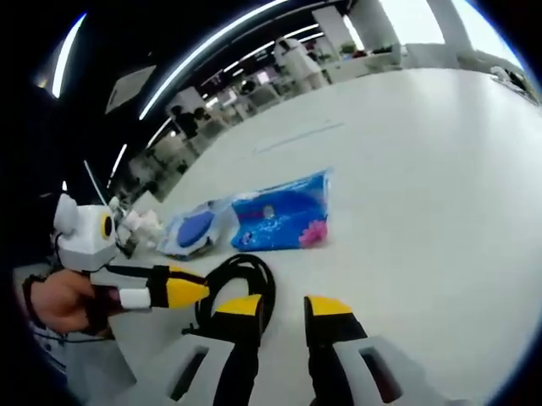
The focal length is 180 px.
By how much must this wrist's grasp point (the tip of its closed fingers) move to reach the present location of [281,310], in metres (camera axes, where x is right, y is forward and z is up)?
(-0.009, 0.013, -0.033)

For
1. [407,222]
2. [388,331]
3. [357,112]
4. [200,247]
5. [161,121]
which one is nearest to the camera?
[388,331]

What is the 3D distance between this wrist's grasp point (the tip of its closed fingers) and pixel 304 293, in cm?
2.5

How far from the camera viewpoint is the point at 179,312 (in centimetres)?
19.1

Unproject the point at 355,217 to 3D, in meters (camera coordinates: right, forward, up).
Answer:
(0.077, 0.169, -0.007)

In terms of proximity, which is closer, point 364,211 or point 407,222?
point 407,222

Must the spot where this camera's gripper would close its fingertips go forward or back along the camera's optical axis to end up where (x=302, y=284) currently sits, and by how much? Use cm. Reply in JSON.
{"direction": "forward", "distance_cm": 2.2}

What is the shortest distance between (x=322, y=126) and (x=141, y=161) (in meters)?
4.68

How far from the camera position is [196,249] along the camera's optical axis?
0.25 m

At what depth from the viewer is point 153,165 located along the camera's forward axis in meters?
3.50

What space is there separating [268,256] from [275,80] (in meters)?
3.27

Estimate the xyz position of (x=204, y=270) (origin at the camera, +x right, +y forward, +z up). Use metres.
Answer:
(-0.104, 0.228, -0.084)

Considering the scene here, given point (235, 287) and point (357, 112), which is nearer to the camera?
point (235, 287)

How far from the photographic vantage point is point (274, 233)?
0.20m

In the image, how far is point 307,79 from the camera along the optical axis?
2.04m

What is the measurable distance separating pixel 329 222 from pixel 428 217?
0.342 ft

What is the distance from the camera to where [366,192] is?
18.3 cm

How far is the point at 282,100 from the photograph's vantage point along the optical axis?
2229 millimetres

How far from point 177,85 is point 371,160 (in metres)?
4.33

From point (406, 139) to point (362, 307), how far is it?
23.8 cm

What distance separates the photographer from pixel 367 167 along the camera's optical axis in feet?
0.68

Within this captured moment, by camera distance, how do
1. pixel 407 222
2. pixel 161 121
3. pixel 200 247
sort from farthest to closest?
pixel 161 121, pixel 200 247, pixel 407 222

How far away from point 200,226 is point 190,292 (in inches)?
6.41

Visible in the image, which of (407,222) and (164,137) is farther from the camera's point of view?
(164,137)

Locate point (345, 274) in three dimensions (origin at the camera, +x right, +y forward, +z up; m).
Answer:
(0.056, 0.137, -0.054)

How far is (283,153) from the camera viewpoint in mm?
355

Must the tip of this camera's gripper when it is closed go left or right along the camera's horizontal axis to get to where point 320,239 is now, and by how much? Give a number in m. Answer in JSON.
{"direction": "right", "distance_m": 0.030}
